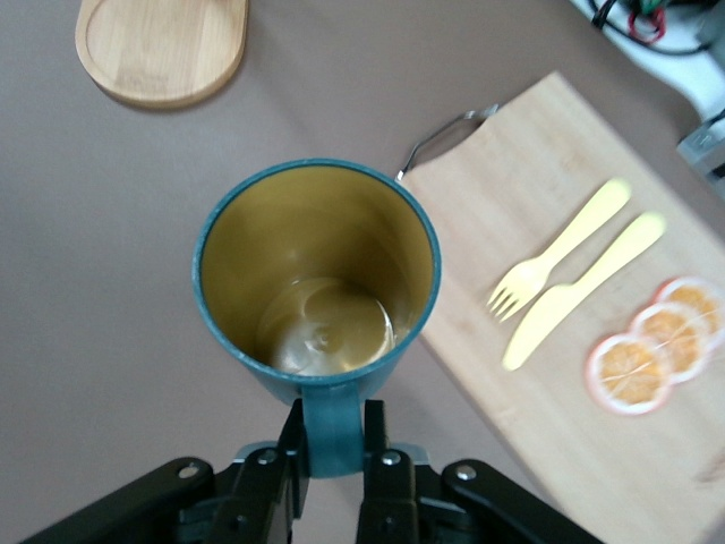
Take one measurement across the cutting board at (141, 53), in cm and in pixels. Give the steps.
Actual size ≈ 13.4 cm
Endpoints: (78, 53), (241, 53)
Size in pixels = 241 − 78 = 163 px
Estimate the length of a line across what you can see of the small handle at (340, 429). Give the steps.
Actual size ≈ 1.7 cm
Endpoints: (307, 432), (361, 428)
Size in pixels = √((361 − 307)² + (432 − 428)²) = 54 px
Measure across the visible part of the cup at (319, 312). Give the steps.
Actual size ≈ 7.3 cm
Endpoints: (244, 365), (433, 234)
Size in pixels = √((433 − 244)² + (365 − 234)²) = 230 px
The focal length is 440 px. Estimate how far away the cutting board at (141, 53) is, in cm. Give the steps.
Depth = focal length × actual size / size in pixels = 440 × 13.4 / 163 = 36.2 cm
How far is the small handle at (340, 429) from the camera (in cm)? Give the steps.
Depth = focal length × actual size / size in pixels = 440 × 1.7 / 54 = 13.9 cm
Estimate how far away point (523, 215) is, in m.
0.346
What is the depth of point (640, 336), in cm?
32.4
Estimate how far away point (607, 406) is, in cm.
31.4
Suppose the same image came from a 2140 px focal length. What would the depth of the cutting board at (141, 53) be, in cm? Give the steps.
Depth = focal length × actual size / size in pixels = 2140 × 13.4 / 163 = 175.9 cm
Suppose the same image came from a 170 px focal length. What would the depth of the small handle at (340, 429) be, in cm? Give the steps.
Depth = focal length × actual size / size in pixels = 170 × 1.7 / 54 = 5.4 cm
